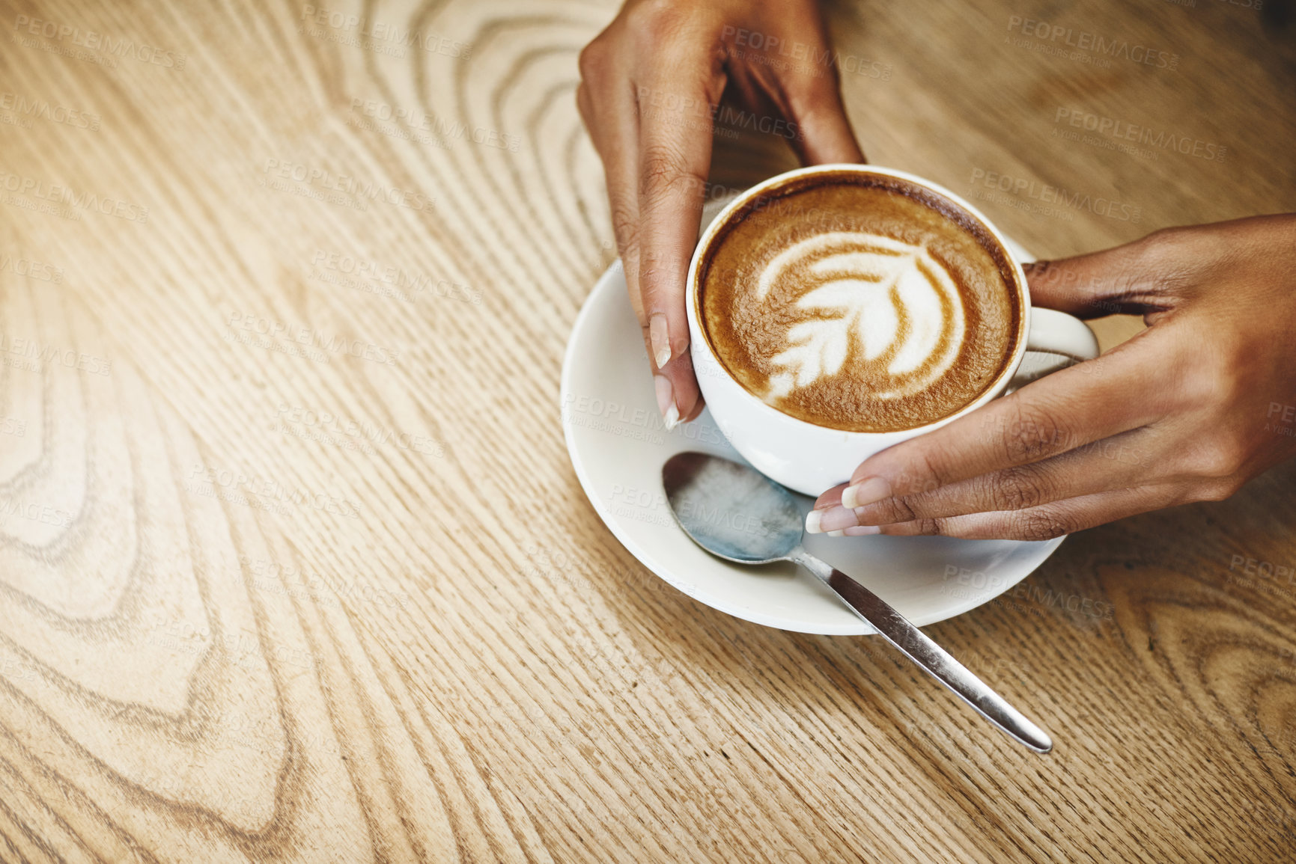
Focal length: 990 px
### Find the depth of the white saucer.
About 0.258m.

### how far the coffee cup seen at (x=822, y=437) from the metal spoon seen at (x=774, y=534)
About 0.041m.

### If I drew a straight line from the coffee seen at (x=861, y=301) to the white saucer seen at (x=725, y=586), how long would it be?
About 0.087m.

